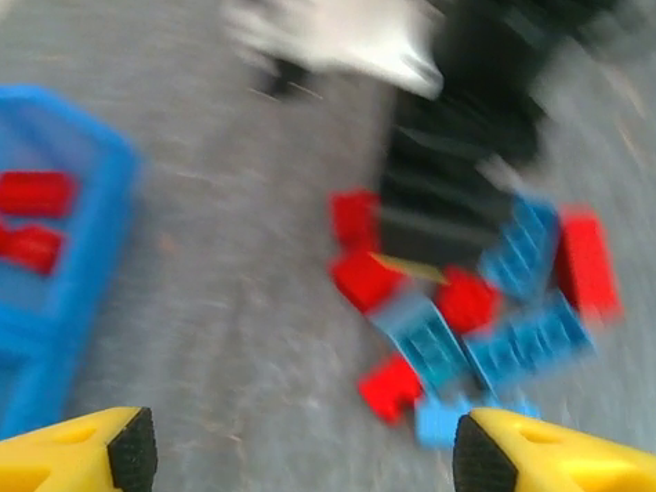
[request] If a pointer landed on the small red lego seen at (20, 194) when it was meant for the blue lego seen at (517, 264), which direction would correct it, right or left?
[reply] Right.
[request] If the small red lego seen at (20, 194) were pushed straight away from the blue lego seen at (517, 264), which way would it move from the camera's view, right or left?
[reply] Left.
